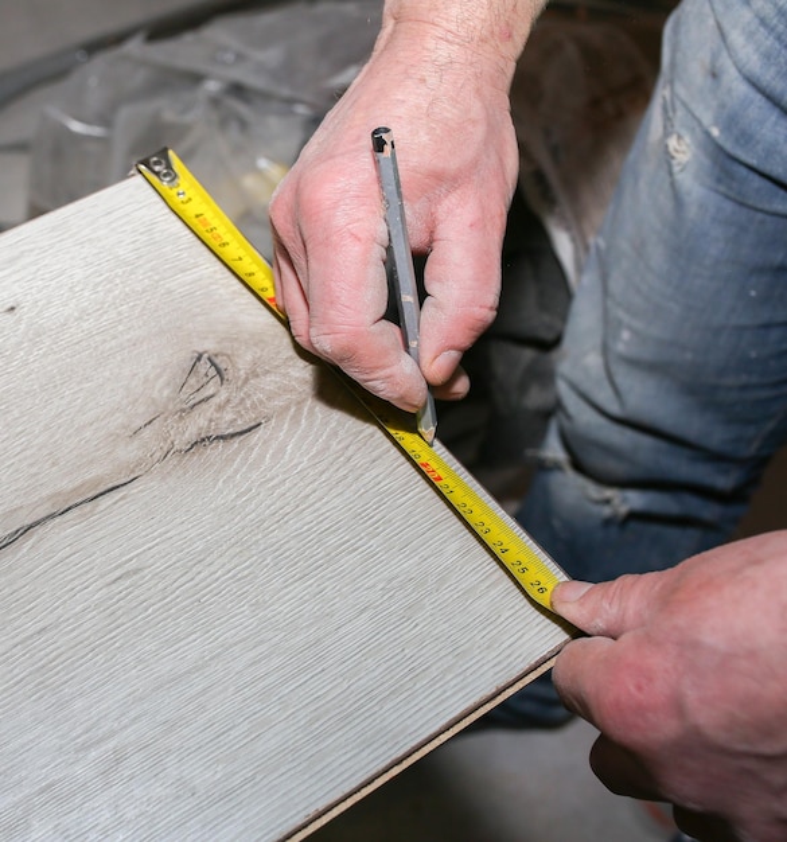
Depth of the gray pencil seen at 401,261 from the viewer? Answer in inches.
~19.1 in.
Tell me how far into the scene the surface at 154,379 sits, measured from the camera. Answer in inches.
~20.4 in.
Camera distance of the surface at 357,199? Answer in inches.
~19.2 in.
